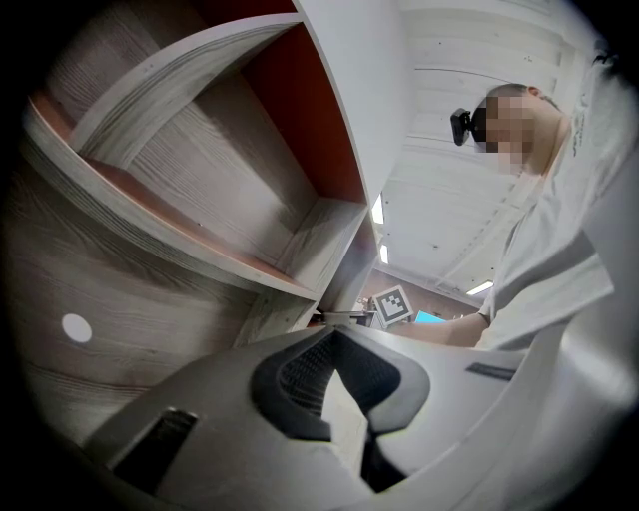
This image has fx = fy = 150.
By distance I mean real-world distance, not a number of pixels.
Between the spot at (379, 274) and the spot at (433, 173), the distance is 4032 mm.
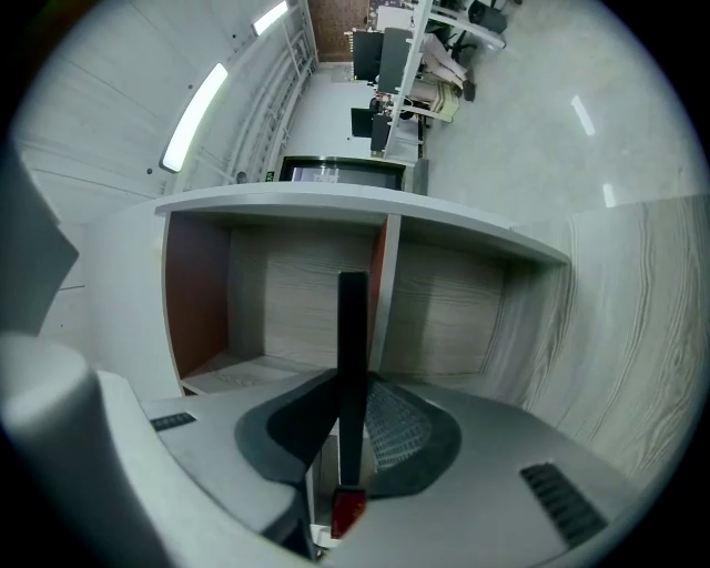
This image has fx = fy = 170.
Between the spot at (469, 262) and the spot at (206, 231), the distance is 447 mm.
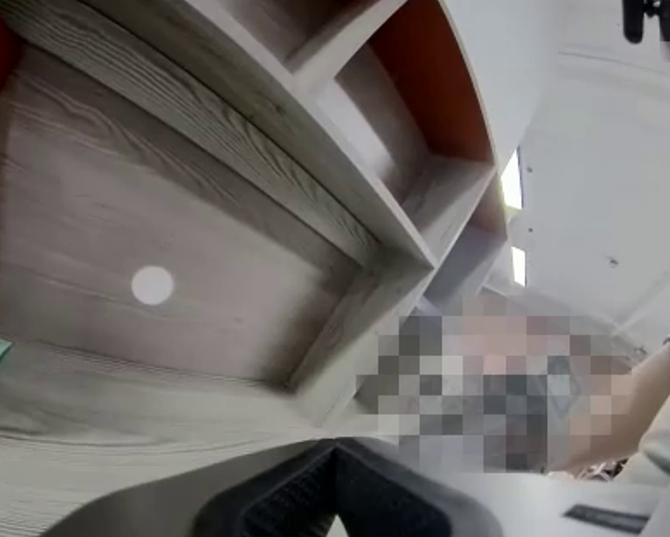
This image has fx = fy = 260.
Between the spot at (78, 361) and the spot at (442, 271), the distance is 728 mm.
